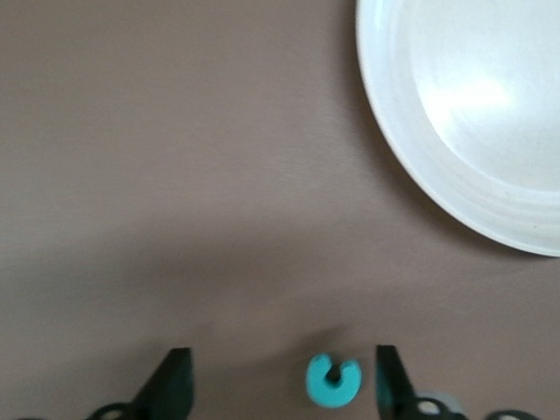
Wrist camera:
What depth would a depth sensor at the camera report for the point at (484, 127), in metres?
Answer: Around 0.202 m.
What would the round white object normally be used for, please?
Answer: Serving or holding food
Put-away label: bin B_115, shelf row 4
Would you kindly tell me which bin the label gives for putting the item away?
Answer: The label gives bin B_115.
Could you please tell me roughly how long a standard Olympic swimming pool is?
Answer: A standard Olympic swimming pool is 50 metres long.
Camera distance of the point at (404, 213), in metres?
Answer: Roughly 0.208 m from the viewpoint.
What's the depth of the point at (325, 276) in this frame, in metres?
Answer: 0.210 m from the camera.
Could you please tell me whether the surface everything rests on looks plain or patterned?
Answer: Plain, with no pattern
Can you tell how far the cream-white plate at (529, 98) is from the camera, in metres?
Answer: About 0.201 m from the camera.
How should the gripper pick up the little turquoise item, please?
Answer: Gently, closing the jaws around its sides
